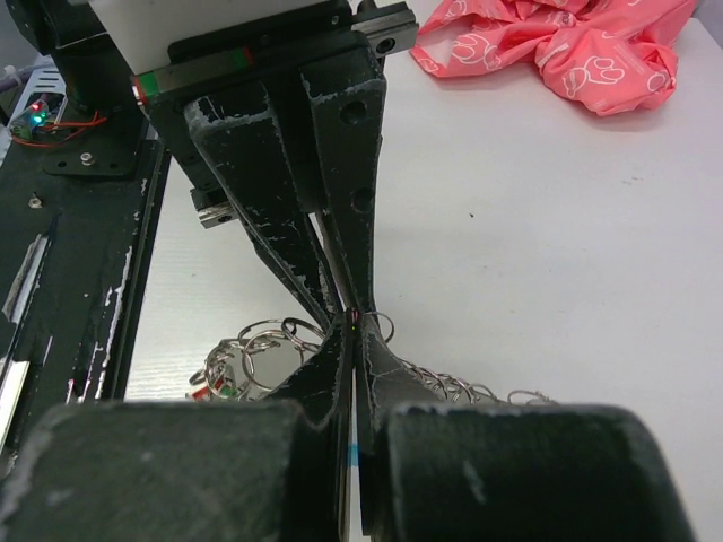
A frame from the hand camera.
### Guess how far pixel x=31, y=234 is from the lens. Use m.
0.328 m.

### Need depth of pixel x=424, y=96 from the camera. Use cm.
47.4 cm.

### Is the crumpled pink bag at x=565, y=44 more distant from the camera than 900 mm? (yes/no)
No.

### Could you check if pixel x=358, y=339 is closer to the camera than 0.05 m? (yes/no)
No.

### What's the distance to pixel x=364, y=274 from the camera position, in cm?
15.9 cm.

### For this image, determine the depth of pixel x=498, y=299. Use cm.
35.4 cm.

